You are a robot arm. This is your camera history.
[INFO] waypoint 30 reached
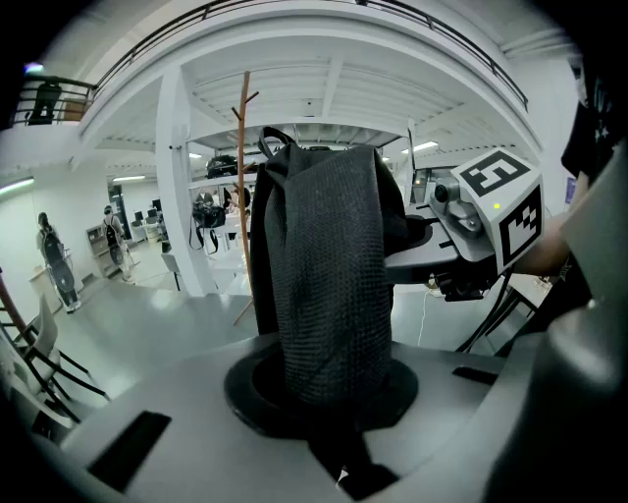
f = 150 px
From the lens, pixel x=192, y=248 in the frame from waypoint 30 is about 1167 millimeters away.
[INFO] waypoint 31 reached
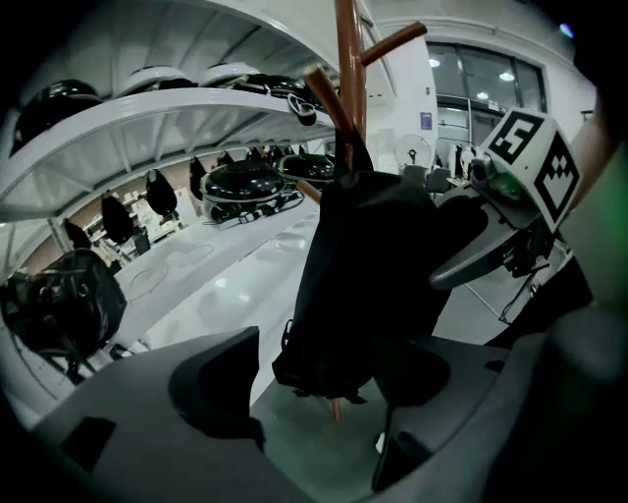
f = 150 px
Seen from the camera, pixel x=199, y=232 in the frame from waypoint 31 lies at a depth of 529 millimeters.
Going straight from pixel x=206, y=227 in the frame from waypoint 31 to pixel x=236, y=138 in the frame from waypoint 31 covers 595 millimeters.
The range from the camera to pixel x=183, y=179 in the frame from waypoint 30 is 976 millimeters.
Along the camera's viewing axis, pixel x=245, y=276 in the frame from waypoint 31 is 925 millimeters out.
